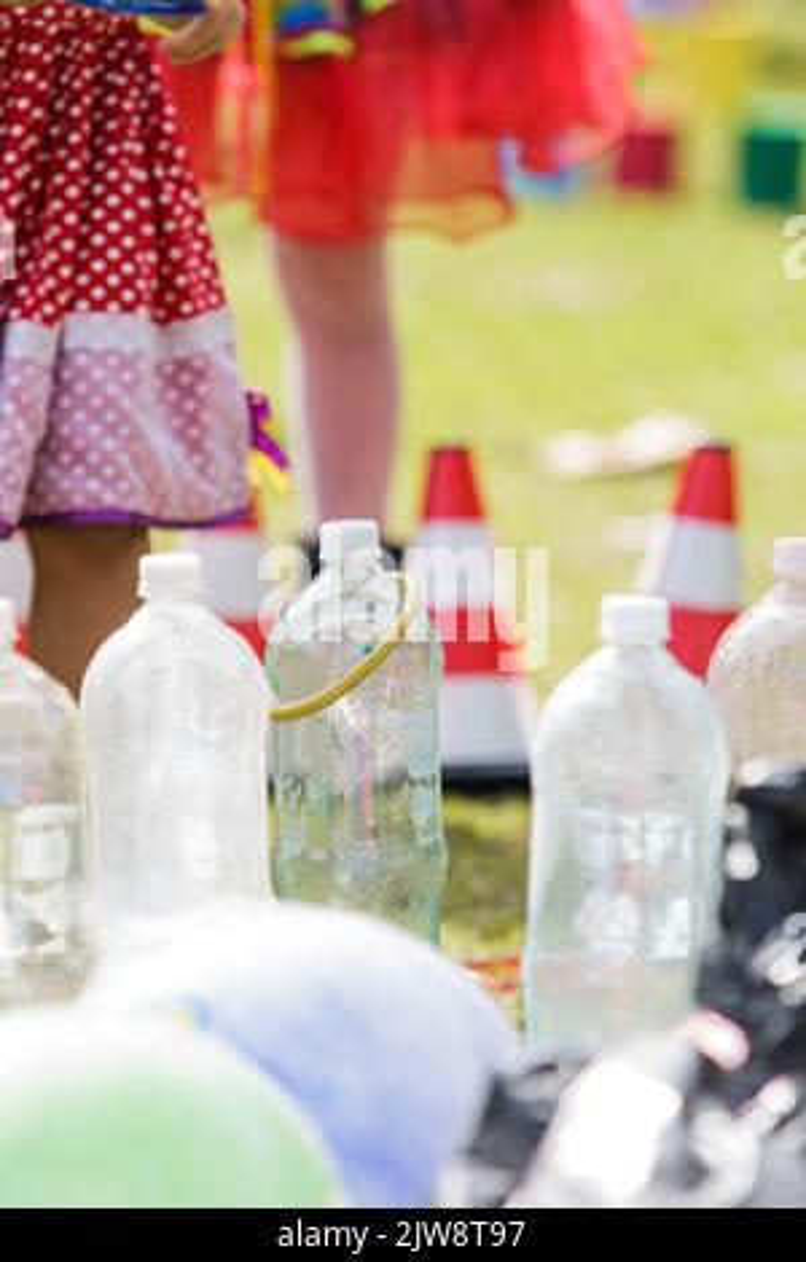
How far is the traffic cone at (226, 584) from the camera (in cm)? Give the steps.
Edges: (216, 527), (262, 659)
Actual size ≈ 23.1 cm
Apparent size = √((262 - 216)² + (659 - 527)²) = 140 px
Focal length ≈ 5190 px
Distance from the camera = focal length · actual size / apparent size = 5190 · 23.1 / 140 = 856.4 cm
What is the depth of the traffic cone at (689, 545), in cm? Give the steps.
Edges: (699, 445), (699, 677)
Actual size ≈ 37.0 cm
Apparent size = 677 - 445 = 232 px
Distance from the camera = focal length · actual size / apparent size = 5190 · 37.0 / 232 = 827.7 cm
